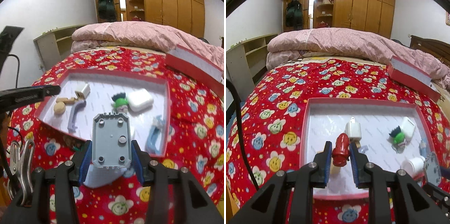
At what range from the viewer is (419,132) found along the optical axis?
0.700 ft

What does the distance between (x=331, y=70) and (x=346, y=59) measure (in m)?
0.263

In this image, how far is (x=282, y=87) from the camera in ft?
0.992

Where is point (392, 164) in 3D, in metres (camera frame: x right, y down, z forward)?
(0.106, 0.100, 0.165)

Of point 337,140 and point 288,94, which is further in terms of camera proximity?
point 288,94

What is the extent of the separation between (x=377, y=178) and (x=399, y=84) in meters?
0.425

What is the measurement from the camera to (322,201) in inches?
4.79

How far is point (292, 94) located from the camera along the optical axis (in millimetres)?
268

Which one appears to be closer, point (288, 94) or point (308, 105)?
point (308, 105)

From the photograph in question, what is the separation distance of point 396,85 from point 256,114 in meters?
0.473

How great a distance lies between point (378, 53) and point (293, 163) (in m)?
0.759

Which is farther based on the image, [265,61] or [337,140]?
[265,61]

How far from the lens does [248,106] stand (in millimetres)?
241

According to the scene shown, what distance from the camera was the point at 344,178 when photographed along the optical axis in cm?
14.7

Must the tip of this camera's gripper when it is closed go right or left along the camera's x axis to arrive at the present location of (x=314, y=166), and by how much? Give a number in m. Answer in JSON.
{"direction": "left", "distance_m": 0.020}

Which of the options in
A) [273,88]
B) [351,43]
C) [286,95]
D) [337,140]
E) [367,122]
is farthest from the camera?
[351,43]

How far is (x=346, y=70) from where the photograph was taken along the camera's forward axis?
0.420m

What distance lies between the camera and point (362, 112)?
23.0 centimetres

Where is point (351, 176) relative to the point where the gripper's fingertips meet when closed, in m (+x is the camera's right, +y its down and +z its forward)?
(0.020, 0.065, 0.021)

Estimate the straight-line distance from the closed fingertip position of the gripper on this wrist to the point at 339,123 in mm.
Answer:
81

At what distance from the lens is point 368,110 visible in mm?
232

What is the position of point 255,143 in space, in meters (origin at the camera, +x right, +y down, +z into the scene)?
(-0.168, 0.061, 0.159)

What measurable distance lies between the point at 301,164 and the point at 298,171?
0.074m

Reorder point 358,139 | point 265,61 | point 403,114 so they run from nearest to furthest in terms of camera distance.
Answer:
point 358,139 < point 403,114 < point 265,61

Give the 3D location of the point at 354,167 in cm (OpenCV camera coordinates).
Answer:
(1.4, 4.6, 7.9)

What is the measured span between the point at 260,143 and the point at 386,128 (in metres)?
0.267

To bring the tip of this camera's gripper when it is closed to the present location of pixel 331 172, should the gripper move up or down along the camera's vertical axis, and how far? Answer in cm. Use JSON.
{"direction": "down", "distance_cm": 5.5}
